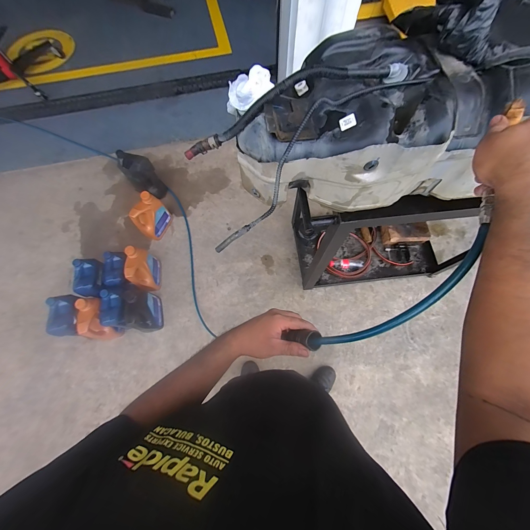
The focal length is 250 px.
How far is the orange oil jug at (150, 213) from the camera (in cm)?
153.0
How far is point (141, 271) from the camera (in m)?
1.381
